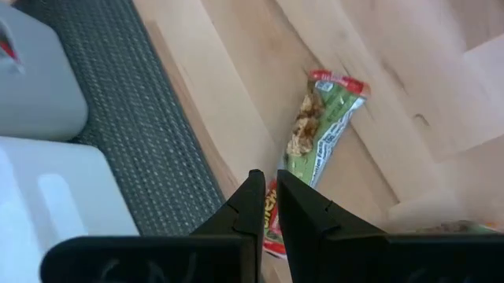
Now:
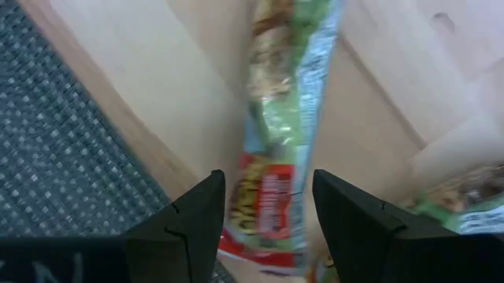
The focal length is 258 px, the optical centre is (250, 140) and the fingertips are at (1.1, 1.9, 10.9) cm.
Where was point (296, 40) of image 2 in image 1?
[322, 126]
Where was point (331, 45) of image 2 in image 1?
[341, 131]
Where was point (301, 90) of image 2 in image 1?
[317, 153]
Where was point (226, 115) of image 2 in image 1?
[270, 160]
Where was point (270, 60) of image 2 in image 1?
[303, 134]
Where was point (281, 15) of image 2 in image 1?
[316, 111]
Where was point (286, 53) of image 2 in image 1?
[313, 132]
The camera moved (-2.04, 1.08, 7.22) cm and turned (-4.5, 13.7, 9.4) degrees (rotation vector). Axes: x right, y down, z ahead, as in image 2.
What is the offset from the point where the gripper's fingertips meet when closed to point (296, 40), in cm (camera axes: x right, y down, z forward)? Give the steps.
Match in image 1: (322, 126)
Lens distortion: small
With the camera's turn undone = (322, 126) rotated by (4.5, -13.7, -9.4) degrees = (254, 100)
Parallax in y = 100 − 40 = 60 px
Pixels from centre = 100 − 140 = -40 px
Depth = (focal length × move down − pixels from centre × move ahead) / parallax = (258 × 1.08 − (-40) × 7.22) / 60 = (278.64 − (-288.8)) / 60 = 567.44 / 60 = 9.5 cm
Right of the camera = (x − centre x) × depth / focal length = (296 − 250) × 9.5 / 258 = 1.7 cm
Down from the camera = (y − centre y) × depth / focal length = (40 − 140) × 9.5 / 258 = -3.7 cm
From the fingertips = (right, down, depth) − fingertips = (1.7, -3.7, 9.5) − (1.1, 1.9, 10.9) = (0.6, -5.6, -1.4) cm
Would closing now pinch that exact spot? no
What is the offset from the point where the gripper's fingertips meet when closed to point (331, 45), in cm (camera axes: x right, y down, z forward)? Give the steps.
Match in image 1: (341, 131)
Lens distortion: small
With the camera's turn undone = (341, 131) rotated by (4.5, -13.7, -9.4) degrees = (272, 102)
Parallax in x = 272 − 331 = -59 px
Pixels from centre = 272 − 250 = 22 px
Depth = (focal length × move right − pixels from centre × move ahead) / parallax = (258 × (-2.04) − 22 × 7.22) / (-59) = (-526.32 − 158.84) / (-59) = -685.16 / (-59) = 11.6 cm
Right of the camera = (x − centre x) × depth / focal length = (331 − 250) × 11.6 / 258 = 3.6 cm
Down from the camera = (y − centre y) × depth / focal length = (45 − 140) × 11.6 / 258 = -4.3 cm
From the fingertips = (right, down, depth) − fingertips = (3.6, -4.3, 11.6) − (1.1, 1.9, 10.9) = (2.5, -6.2, 0.7) cm
Would closing now pinch that exact spot? no
